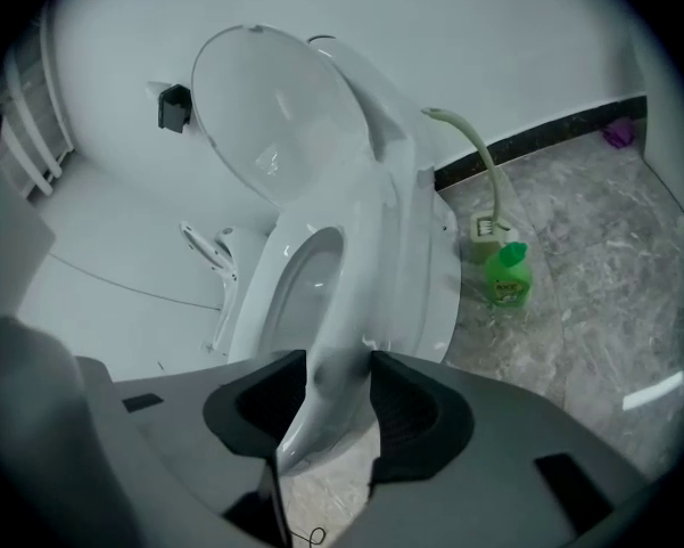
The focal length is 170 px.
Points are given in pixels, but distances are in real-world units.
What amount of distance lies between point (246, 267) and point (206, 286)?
0.89 metres

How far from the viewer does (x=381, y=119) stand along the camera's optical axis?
0.682 ft

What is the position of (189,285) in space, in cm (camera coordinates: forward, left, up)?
(114.5, 126.0, -10.6)

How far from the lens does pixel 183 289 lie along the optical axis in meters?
1.11

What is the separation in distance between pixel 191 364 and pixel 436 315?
169.6 cm

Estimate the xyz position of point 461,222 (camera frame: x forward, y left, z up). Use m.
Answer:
(0.505, -0.404, 0.169)

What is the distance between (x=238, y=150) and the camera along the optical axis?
32.0 centimetres

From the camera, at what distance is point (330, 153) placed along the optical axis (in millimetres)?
273

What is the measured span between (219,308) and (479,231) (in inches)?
67.70

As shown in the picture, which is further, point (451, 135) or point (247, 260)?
point (247, 260)

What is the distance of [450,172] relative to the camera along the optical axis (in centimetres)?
53.9

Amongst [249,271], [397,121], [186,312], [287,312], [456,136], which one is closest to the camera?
[397,121]

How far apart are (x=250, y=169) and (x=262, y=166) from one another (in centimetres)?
3.8

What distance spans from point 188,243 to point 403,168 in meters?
1.15

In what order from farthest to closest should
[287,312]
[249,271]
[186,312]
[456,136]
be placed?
[186,312] > [249,271] > [456,136] > [287,312]

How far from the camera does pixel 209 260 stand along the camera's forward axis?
2.883 feet

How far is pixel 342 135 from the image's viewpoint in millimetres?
237

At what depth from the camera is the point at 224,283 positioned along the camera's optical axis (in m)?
0.98

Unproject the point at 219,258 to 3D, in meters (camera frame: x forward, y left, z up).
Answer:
(0.714, 0.585, 0.072)

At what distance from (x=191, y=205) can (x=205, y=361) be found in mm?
1246

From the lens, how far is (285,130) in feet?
0.86

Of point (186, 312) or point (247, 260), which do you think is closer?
point (247, 260)

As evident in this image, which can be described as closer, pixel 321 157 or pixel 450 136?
pixel 321 157
